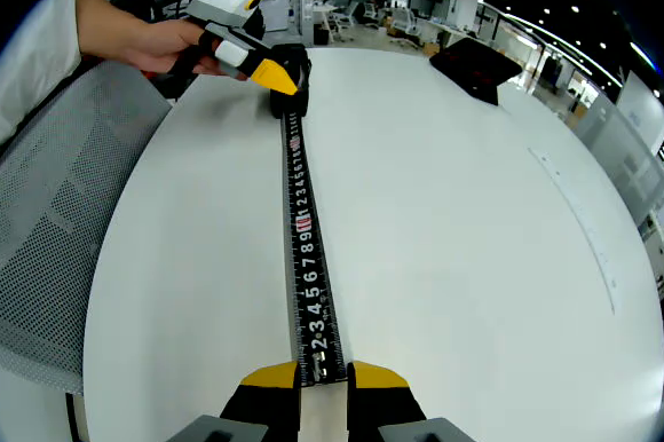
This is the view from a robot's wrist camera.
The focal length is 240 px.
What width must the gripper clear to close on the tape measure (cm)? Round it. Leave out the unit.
2

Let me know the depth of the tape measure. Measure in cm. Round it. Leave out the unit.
12

